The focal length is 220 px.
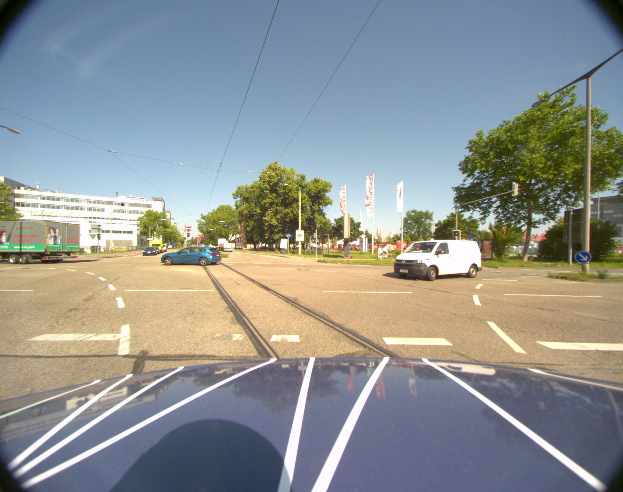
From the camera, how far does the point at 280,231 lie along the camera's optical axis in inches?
2122

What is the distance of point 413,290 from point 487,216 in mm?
19682

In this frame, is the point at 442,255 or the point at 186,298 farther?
the point at 442,255

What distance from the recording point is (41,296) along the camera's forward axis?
7.13 metres

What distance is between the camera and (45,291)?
25.7 ft

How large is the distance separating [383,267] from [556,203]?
17.6m

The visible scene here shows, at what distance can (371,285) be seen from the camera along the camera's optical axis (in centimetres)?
986

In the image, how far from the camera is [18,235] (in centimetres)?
1871

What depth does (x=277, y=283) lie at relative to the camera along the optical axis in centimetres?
960

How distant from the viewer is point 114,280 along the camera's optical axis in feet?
33.3

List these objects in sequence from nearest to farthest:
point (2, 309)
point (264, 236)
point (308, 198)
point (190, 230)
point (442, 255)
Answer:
point (2, 309) < point (442, 255) < point (190, 230) < point (308, 198) < point (264, 236)

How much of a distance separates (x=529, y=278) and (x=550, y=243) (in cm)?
2142

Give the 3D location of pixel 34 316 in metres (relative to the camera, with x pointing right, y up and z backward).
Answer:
(-6.61, -1.61, -5.19)

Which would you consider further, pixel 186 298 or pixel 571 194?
pixel 571 194

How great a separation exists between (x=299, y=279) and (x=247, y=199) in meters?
68.1

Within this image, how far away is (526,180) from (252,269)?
23.3m

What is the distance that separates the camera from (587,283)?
33.2 ft

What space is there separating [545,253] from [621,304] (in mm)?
26713

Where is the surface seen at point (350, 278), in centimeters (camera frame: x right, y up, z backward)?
(207, -164, -1212)

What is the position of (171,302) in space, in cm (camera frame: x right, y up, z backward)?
(-418, -159, -648)

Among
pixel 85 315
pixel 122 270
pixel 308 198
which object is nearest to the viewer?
pixel 85 315

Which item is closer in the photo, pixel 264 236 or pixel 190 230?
pixel 190 230

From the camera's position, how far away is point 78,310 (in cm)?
563
